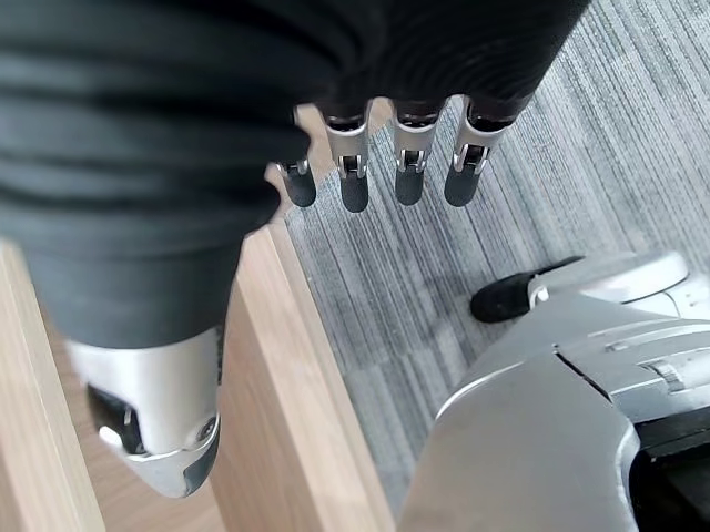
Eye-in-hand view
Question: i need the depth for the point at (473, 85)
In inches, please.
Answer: 3 inches

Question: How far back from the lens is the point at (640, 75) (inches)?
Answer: 20 inches

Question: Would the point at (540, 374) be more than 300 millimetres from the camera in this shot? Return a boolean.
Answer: false

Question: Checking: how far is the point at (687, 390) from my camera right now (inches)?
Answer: 4 inches

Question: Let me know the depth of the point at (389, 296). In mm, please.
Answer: 663 millimetres

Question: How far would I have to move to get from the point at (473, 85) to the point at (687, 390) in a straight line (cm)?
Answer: 10 centimetres

